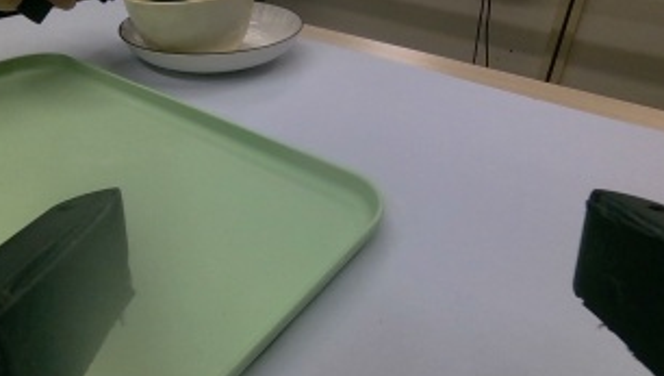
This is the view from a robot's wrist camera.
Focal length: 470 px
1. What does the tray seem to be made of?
Smooth plastic, by the look of it
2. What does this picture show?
A robot gripper's two dark fingers reach over a table that holds a green tray and a pale bowl or cup on a white saucer.
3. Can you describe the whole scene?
A light green tray with rounded corners and a raised rim lies on a pale bluish-white tabletop, partly cut off at the left. Behind it, a cream-coloured bowl or cup sits on a white dish with a dark rim, and part of something black shows in the top left corner. Dark gripper fingers come in from the lower left and the right, and some thin dark cables hang beyond the table's wood-coloured edge.
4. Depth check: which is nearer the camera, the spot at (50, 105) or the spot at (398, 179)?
The spot at (398, 179), I think.
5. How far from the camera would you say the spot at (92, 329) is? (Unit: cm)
Depth: 7.6 cm.
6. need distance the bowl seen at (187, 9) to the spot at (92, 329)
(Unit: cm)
37.2 cm or so.
